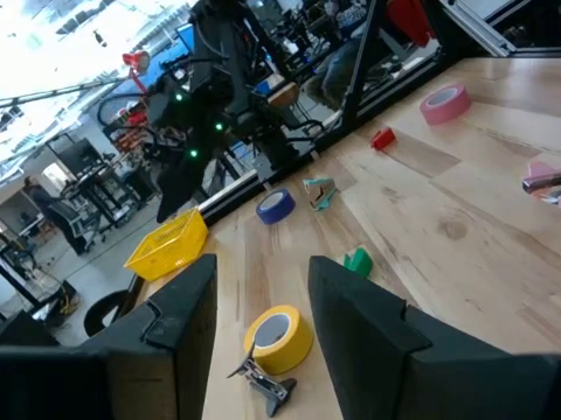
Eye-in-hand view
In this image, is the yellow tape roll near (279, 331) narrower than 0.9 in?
No
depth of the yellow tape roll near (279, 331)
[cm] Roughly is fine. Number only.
35
